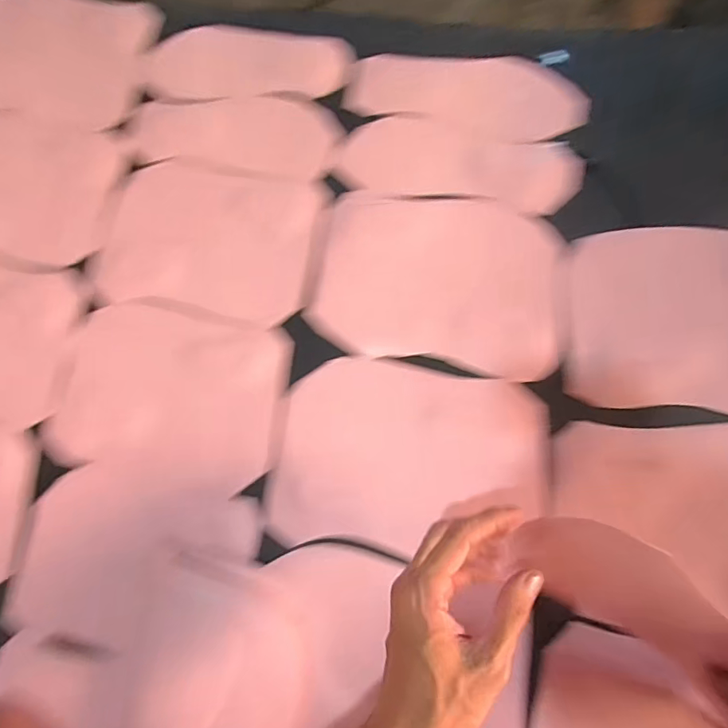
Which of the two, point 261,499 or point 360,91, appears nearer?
point 261,499

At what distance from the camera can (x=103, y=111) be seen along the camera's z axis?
57.9 cm

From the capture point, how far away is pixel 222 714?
0.417 metres

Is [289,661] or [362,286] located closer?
[289,661]

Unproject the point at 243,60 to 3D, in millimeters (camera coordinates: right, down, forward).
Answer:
(-147, -371, 578)

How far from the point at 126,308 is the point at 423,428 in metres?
0.368

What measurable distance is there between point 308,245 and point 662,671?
1.639ft

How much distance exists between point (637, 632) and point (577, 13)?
0.673m

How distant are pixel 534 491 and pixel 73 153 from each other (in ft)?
2.119

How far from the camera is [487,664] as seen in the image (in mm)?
286

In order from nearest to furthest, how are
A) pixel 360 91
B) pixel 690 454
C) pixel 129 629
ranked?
pixel 690 454, pixel 129 629, pixel 360 91

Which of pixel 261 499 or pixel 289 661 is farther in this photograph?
pixel 261 499

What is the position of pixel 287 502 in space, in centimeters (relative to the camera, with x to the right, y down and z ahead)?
(-7.8, 14.0, 47.9)

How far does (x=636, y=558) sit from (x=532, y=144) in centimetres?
41.6

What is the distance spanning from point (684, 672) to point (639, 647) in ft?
0.101

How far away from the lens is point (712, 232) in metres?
0.467

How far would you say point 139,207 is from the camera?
56.6cm

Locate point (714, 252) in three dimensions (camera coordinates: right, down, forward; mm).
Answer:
(346, -111, 468)

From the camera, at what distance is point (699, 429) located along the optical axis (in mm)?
417

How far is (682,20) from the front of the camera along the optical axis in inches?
21.83

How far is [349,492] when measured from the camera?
47.7 cm

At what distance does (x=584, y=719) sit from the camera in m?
0.388

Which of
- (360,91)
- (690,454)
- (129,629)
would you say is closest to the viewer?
(690,454)
